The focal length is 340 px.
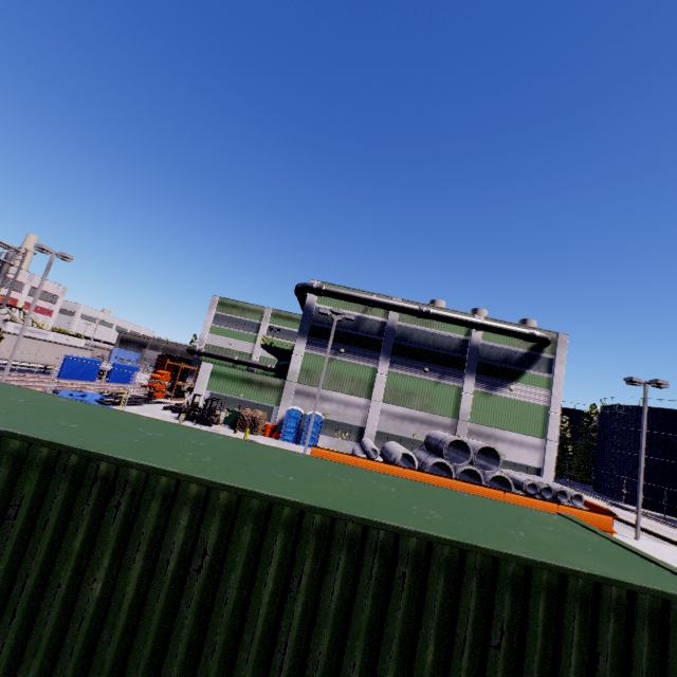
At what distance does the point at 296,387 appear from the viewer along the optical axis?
31.2 meters

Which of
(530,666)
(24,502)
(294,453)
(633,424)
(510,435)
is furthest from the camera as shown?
(633,424)

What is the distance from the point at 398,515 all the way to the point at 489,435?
103ft

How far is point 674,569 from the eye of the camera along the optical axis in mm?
3031

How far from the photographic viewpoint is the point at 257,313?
1928 inches

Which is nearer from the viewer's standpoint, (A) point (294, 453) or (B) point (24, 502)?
(B) point (24, 502)

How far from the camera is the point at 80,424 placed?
348cm

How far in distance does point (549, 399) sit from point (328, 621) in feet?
114

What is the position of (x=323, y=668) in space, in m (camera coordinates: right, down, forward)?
(-0.11, 2.36, 2.42)

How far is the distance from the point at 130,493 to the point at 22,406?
215 centimetres

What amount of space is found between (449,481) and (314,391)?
46.5 ft

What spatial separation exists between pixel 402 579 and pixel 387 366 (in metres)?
29.2

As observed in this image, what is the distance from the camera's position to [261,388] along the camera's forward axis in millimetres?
31219

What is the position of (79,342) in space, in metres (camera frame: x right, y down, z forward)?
(-54.11, 0.77, 70.81)

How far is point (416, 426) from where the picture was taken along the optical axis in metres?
30.6

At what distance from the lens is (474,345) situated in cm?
3178

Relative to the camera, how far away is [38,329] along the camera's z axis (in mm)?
60938

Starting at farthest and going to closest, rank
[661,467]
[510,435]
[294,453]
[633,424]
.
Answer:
[633,424] → [661,467] → [510,435] → [294,453]

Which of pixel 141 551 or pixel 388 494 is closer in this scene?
pixel 141 551

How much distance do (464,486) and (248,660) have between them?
21.5 metres

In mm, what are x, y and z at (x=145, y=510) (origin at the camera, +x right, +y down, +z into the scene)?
(-1480, 1318, 2596)

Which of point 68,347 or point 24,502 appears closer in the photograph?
point 24,502

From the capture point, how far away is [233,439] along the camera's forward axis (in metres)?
4.60
